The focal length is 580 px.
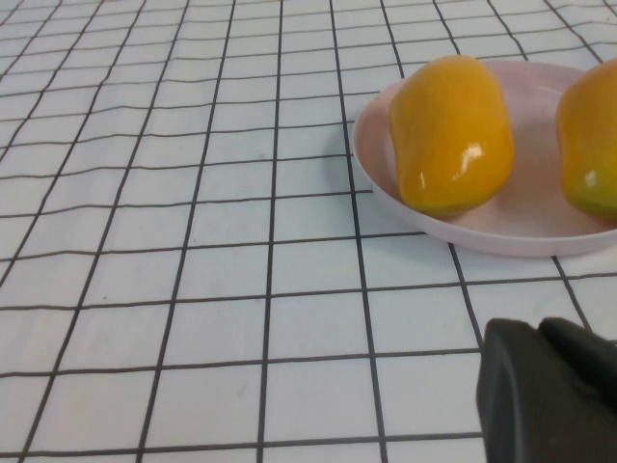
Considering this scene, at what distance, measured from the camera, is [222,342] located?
10.89 inches

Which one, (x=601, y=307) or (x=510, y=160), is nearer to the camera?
(x=601, y=307)

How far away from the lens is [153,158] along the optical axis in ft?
1.306

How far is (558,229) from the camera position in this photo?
30.7 cm

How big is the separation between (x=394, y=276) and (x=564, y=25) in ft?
1.018

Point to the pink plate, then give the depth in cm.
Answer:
[510,226], 31.2 cm

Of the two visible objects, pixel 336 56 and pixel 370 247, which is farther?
pixel 336 56

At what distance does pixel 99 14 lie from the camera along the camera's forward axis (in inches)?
23.61

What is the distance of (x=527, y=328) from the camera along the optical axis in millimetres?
105

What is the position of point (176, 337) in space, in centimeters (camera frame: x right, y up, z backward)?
(-6.2, -4.7, -28.2)

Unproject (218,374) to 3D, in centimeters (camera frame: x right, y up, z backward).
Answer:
(-3.9, -6.1, -26.4)

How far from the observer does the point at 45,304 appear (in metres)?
0.308

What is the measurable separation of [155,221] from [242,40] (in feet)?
0.791

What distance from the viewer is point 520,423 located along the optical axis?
0.249ft

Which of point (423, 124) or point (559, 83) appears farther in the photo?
point (559, 83)

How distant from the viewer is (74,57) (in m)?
0.532

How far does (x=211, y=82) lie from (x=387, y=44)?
14.8 centimetres

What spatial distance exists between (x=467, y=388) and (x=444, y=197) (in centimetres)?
9.7
